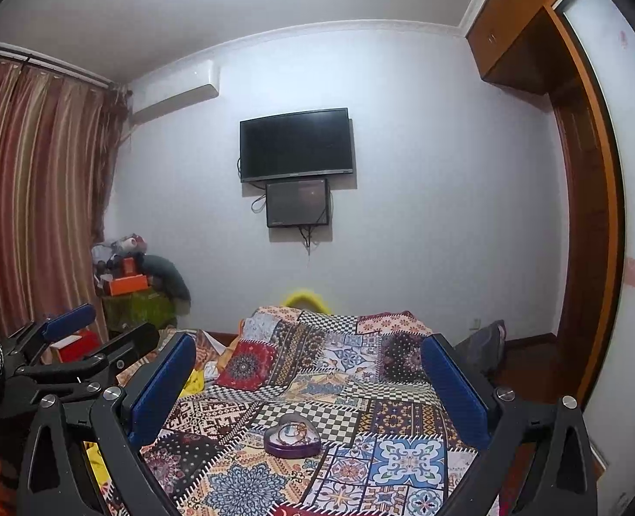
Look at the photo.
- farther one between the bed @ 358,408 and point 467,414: The bed @ 358,408.
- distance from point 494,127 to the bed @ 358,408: 6 ft.
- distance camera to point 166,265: 6 ft.
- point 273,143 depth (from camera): 5 ft.
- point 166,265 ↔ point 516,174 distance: 8 ft.
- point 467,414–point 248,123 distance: 6 ft.
